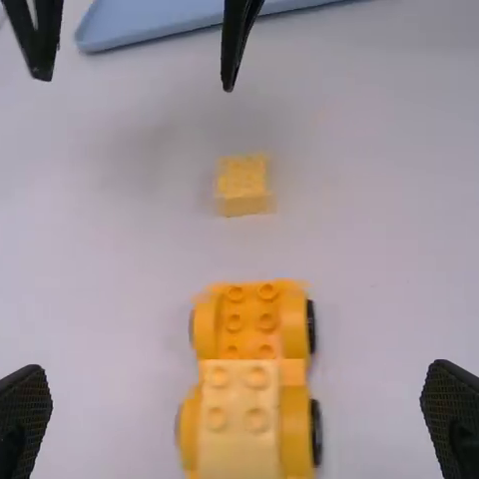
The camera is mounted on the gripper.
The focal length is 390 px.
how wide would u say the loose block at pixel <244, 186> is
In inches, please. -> 1.4
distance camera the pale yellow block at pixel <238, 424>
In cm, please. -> 15.1
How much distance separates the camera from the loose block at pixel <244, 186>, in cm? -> 24.8
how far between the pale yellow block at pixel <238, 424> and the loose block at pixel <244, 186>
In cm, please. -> 14.4
